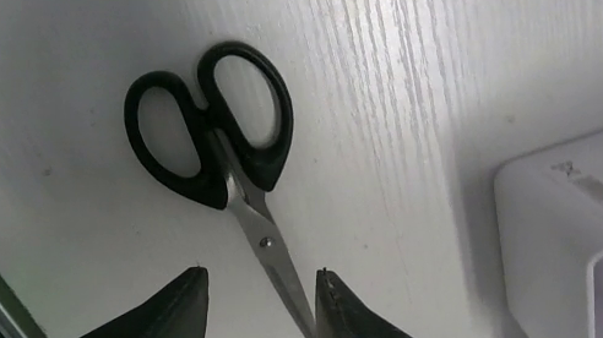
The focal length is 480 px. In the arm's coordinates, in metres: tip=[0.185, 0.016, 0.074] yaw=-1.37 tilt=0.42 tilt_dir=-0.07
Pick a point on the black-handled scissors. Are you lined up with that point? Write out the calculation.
Black-handled scissors: pixel (215, 142)
Spot straight below the gripper: (247, 192)
Gap right in the picture ≈ -0.012 m
Gap up in the picture ≈ 0.024 m
Picture right, in the arm's axes = (cos(yaw), sin(yaw)) = (cos(-1.37), sin(-1.37)) = (0.199, -0.980)
Picture up, in the arm's axes = (-sin(yaw), cos(yaw)) = (0.980, 0.199)
Move = gap right * picture right + gap up * picture up = -0.012 * (0.199, -0.980) + 0.024 * (0.980, 0.199) = (0.021, 0.017) m
Target = tip + move = (0.185, 0.016) + (0.021, 0.017) = (0.206, 0.033) m
Distance to move = sqrt(0.021^2 + 0.017^2) = 0.027 m
Lined up (within 0.02 m)? 0.027 >= 0.02, so no
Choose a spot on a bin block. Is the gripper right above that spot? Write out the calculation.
Bin block: pixel (580, 218)
Spot straight below the gripper: (247, 192)
Gap right in the picture ≈ 0.109 m
Gap up in the picture ≈ 0.009 m (measured parallel to the ground, though from here the point appears below the landing spot)
Picture right, in the arm's axes = (cos(yaw), sin(yaw)) = (cos(-1.37), sin(-1.37)) = (0.199, -0.980)
Picture up, in the arm's axes = (-sin(yaw), cos(yaw)) = (0.980, 0.199)
Move = gap right * picture right + gap up * picture up = 0.109 * (0.199, -0.980) + 0.009 * (0.980, 0.199) = (0.031, -0.105) m
Target = tip + move = (0.185, 0.016) + (0.031, -0.105) = (0.216, -0.089) m
Distance to move = sqrt(0.031^2 + (-0.105)^2) = 0.109 m
Lined up (within 0.02 m)? 0.109 >= 0.02, so no
